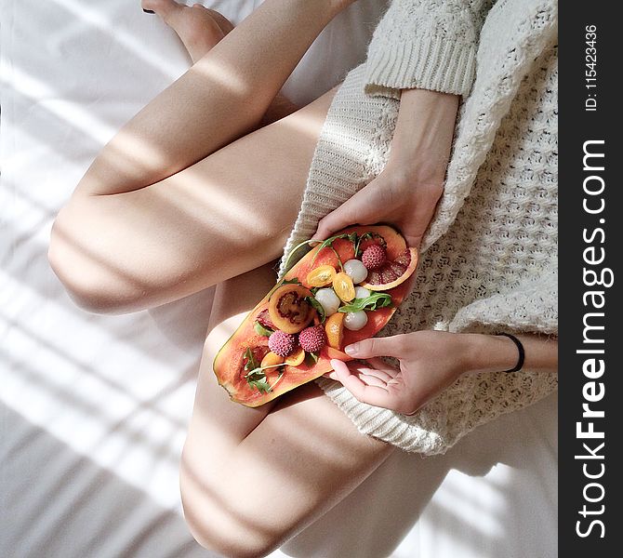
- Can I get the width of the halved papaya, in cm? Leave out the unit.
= 9.7
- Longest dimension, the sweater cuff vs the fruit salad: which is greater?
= fruit salad
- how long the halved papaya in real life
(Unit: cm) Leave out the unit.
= 23.1
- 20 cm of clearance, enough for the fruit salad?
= yes
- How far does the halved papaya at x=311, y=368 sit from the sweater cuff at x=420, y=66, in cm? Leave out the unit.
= 31.3
